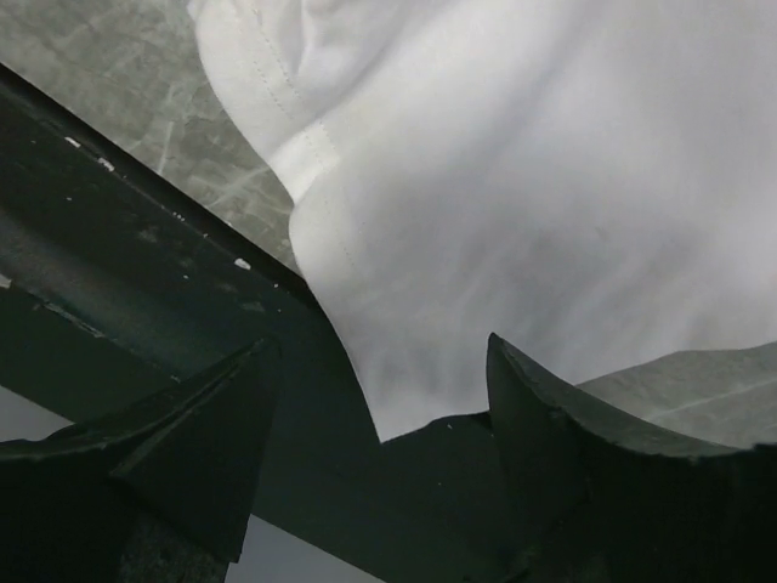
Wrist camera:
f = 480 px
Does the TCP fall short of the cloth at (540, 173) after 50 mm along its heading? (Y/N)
N
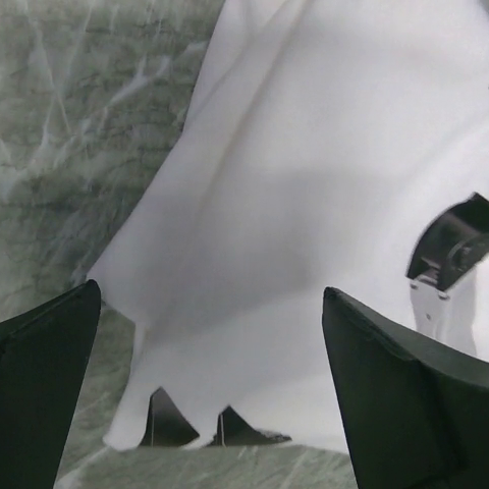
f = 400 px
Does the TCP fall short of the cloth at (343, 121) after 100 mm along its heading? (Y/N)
N
